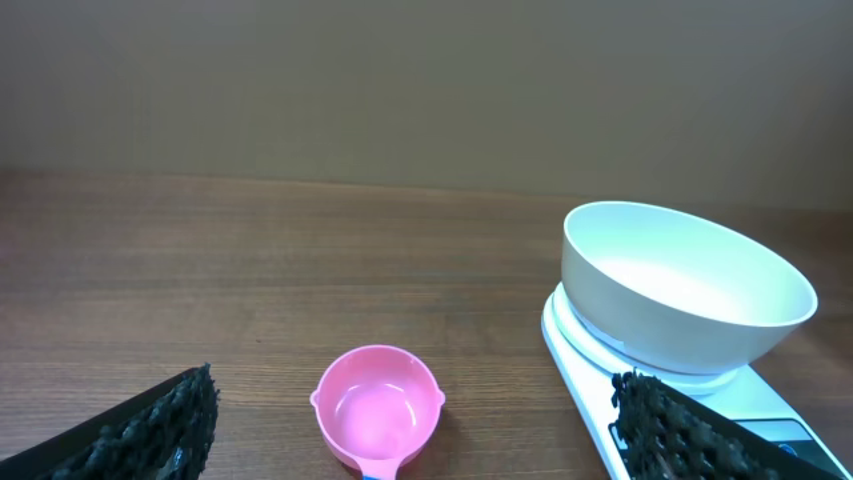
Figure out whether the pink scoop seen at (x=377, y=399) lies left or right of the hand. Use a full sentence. The lateral correction needed for the pink scoop seen at (x=377, y=399) is to the left.
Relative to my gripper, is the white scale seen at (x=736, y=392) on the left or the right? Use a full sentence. To grasp the white scale seen at (x=736, y=392), the jaws have to slide right.
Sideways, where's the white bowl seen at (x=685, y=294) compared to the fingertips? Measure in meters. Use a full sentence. Measured left/right from the fingertips, the white bowl seen at (x=685, y=294) sits 0.223 meters right.
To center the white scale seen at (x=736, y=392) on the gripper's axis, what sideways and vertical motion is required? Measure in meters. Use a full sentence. Aligning the claw with the white scale seen at (x=736, y=392) in the gripper's own frame takes 0.221 meters right and 0.159 meters down.
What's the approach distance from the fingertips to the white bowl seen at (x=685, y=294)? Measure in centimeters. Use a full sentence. Looking down the gripper's axis, the fingertips are behind the white bowl seen at (x=685, y=294) by 24.2 centimeters.
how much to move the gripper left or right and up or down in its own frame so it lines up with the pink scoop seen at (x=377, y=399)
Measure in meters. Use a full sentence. The sideways and vertical offset from the gripper's axis to the pink scoop seen at (x=377, y=399) is 0.032 meters left and 0.147 meters down.
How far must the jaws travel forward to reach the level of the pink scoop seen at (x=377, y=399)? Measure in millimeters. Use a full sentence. Moving straight along its axis, the tool tip reaches the level of the pink scoop seen at (x=377, y=399) after 139 millimeters.
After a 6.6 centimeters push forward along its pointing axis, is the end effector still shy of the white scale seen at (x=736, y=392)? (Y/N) Y
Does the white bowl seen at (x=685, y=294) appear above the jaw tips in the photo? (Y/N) Y.
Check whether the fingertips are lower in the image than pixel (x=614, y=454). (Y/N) N.
